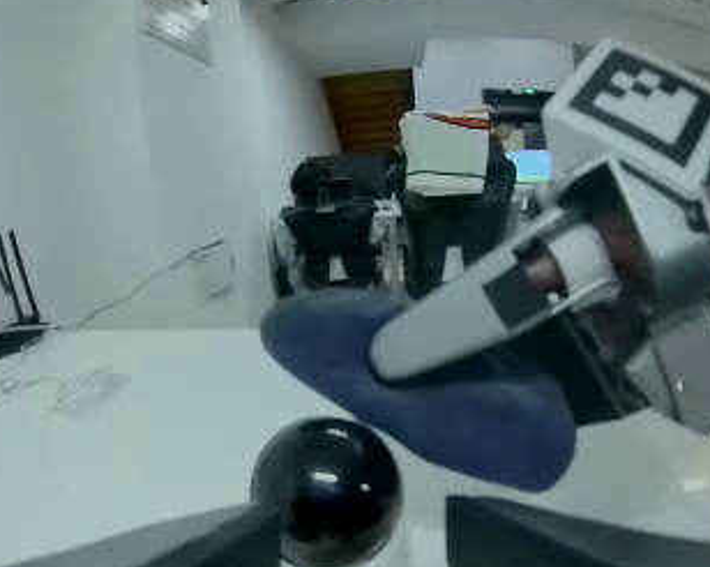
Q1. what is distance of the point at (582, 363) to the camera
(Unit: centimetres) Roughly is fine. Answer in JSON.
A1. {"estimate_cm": 13}

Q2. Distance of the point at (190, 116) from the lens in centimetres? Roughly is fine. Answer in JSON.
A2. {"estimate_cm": 122}

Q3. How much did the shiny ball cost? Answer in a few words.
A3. Can't tell from the photo.

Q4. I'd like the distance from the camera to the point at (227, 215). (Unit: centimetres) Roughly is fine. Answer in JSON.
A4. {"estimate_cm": 150}

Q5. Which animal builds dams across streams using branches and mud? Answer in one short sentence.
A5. Beavers build dams from branches and mud.

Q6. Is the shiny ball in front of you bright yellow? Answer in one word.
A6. No

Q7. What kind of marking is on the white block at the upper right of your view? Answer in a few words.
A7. A black-and-white square marker pattern.

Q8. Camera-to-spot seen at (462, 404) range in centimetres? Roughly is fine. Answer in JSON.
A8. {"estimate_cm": 12}

